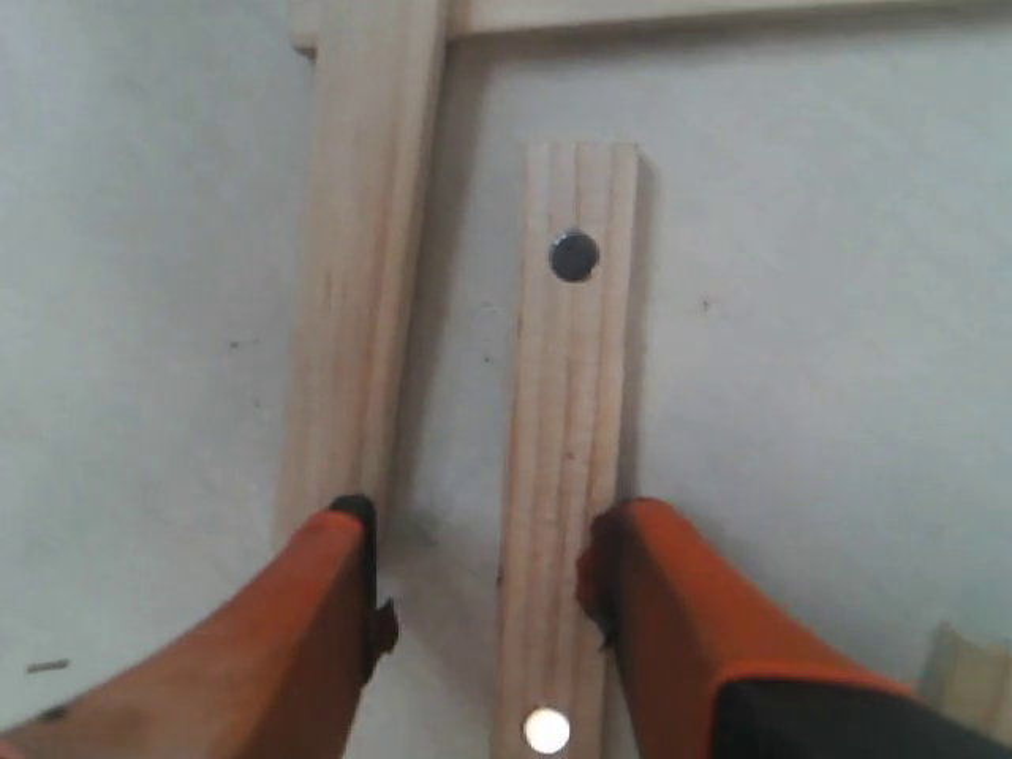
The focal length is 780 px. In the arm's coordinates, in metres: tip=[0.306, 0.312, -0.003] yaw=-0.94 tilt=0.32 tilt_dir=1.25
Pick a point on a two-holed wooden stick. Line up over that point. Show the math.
Two-holed wooden stick: at (570, 396)
Going straight down, the gripper lands at: (501, 550)
Offset right in the image ≈ 0.009 m
Offset up in the image ≈ 0.024 m
Image right, in the arm's axes = (cos(yaw), sin(yaw)) = (cos(-0.94), sin(-0.94)) = (0.590, -0.808)
Image up, in the arm's axes = (-sin(yaw), cos(yaw)) = (0.808, 0.590)
Move = offset right · image right + offset up · image up = 0.009 · (0.590, -0.808) + 0.024 · (0.808, 0.590) = (0.025, 0.007) m
New position = tip + move = (0.306, 0.312) + (0.025, 0.007) = (0.331, 0.319) m
Distance to move = √(0.025² + 0.007²) = 0.026 m
Lined up to begin with (within 0.02 m)? 0.026 ≥ 0.02, so no
